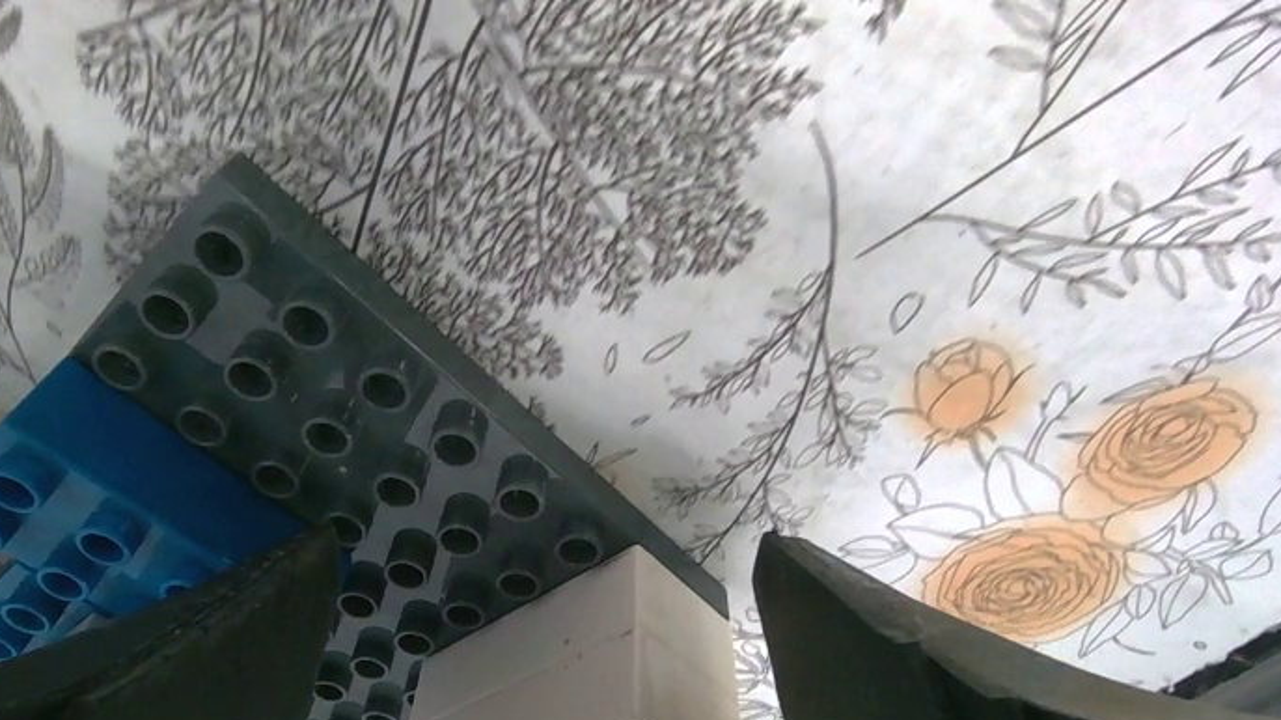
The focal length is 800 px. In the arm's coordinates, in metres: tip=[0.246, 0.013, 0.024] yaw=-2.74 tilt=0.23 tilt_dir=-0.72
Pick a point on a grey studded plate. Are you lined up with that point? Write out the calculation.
Grey studded plate: at (323, 392)
Spot straight below the gripper: (549, 535)
Gap right in the picture ≈ -0.039 m
Gap up in the picture ≈ 0.031 m
Picture right, in the arm's axes = (cos(yaw), sin(yaw)) = (cos(-2.74), sin(-2.74)) = (-0.920, -0.391)
Picture up, in the arm's axes = (-sin(yaw), cos(yaw)) = (0.391, -0.920)
Move = gap right × picture right + gap up × picture up = -0.039 × (-0.920, -0.391) + 0.031 × (0.391, -0.920) = (0.048, -0.013) m
Target = tip + move = (0.246, 0.013) + (0.048, -0.013) = (0.294, 0.000) m
Length of the move = √(0.048² + (-0.013)²) = 0.050 m
Lined up (within 0.02 m)? 0.050 ≥ 0.02, so no
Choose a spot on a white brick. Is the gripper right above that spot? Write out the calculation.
White brick: at (584, 681)
Spot straight below the gripper: (549, 535)
Gap right in the picture ≈ 0.009 m
Gap up in the picture ≈ -0.009 m
Picture right, in the arm's axes = (cos(yaw), sin(yaw)) = (cos(-2.74), sin(-2.74)) = (-0.920, -0.391)
Picture up, in the arm's axes = (-sin(yaw), cos(yaw)) = (0.391, -0.920)
Move = gap right × picture right + gap up × picture up = 0.009 × (-0.920, -0.391) + (-0.009) × (0.391, -0.920) = (-0.012, 0.005) m
Target = tip + move = (0.246, 0.013) + (-0.012, 0.005) = (0.234, 0.018) m
Length of the move = √((-0.012)² + 0.005²) = 0.013 m
Lined up (within 0.02 m)? 0.013 < 0.02, so yes
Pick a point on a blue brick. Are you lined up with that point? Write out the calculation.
Blue brick: at (81, 495)
Spot straight below the gripper: (549, 535)
Gap right in the picture ≈ -0.074 m
Gap up in the picture ≈ 0.022 m
Picture right, in the arm's axes = (cos(yaw), sin(yaw)) = (cos(-2.74), sin(-2.74)) = (-0.920, -0.391)
Picture up, in the arm's axes = (-sin(yaw), cos(yaw)) = (0.391, -0.920)
Move = gap right × picture right + gap up × picture up = -0.074 × (-0.920, -0.391) + 0.022 × (0.391, -0.920) = (0.077, 0.009) m
Target = tip + move = (0.246, 0.013) + (0.077, 0.009) = (0.323, 0.022) m
Length of the move = √(0.077² + 0.009²) = 0.078 m
Lined up (within 0.02 m)? 0.078 ≥ 0.02, so no
